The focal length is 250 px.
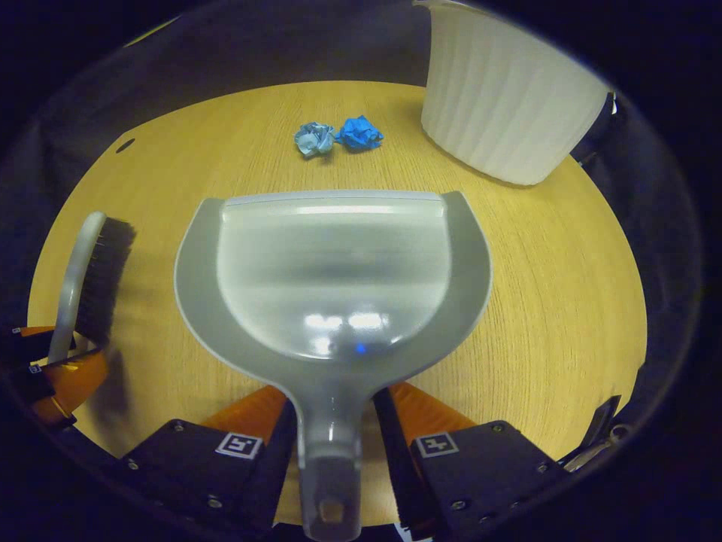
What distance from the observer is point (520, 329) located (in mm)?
171

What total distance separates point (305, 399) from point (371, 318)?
0.072 metres

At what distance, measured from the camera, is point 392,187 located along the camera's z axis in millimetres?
223

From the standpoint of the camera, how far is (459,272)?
15.7 cm

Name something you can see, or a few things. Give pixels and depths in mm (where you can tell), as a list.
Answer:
- broom (94,271)
- garbage bin (505,98)
- dustpan (332,271): 160 mm

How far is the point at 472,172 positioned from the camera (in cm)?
24.7

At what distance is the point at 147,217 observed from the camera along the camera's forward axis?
0.644 feet

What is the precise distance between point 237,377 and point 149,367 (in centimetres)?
9.6

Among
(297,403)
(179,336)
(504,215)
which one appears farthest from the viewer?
(504,215)

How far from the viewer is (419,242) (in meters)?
0.169

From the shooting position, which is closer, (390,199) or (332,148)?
(390,199)

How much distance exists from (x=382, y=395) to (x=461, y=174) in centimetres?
26.3

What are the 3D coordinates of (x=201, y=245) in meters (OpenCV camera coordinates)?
(-0.111, -0.021, 0.141)

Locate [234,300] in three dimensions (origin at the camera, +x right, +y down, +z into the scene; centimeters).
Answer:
(-8.6, 2.3, 14.6)

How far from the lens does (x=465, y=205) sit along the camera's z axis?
16.4cm

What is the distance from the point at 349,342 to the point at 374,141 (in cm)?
24.0

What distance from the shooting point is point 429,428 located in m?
0.078

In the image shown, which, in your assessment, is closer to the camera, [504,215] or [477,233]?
[477,233]
